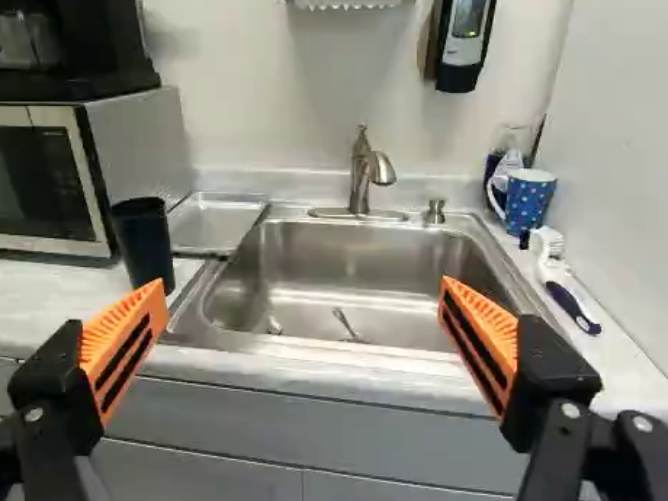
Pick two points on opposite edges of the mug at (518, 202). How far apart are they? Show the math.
True size ≈ 14.7 cm
Edges: (508, 232), (531, 169)
Size in the image = √((531 - 508)² + (232 - 169)²) = 67 px
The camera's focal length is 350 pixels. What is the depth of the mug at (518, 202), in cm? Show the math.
Depth = focal length × true size / size in the image = 350 × 14.7 / 67 = 76.8 cm
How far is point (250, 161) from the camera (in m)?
1.00
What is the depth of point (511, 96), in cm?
82.8
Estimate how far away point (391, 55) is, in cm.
83.4
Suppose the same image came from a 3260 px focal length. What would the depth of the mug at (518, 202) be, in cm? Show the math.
Depth = focal length × true size / size in the image = 3260 × 14.7 / 67 = 715.3 cm
